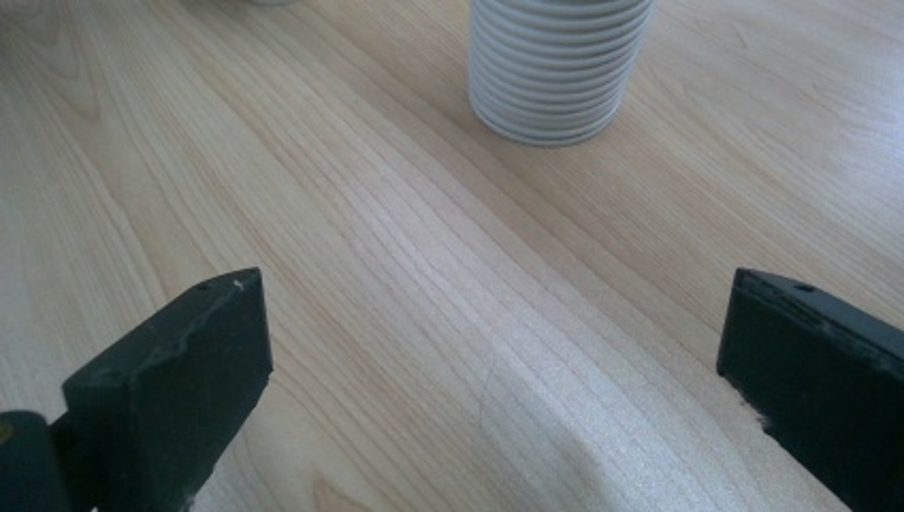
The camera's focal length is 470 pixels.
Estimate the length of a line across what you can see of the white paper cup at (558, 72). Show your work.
Real span ≈ 6.6 cm
Endpoints: (470, 72), (627, 72)
Span in the image = 627 − 470 = 157 px
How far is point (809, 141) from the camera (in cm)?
20.7
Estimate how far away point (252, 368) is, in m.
0.083
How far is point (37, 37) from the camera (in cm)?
26.7
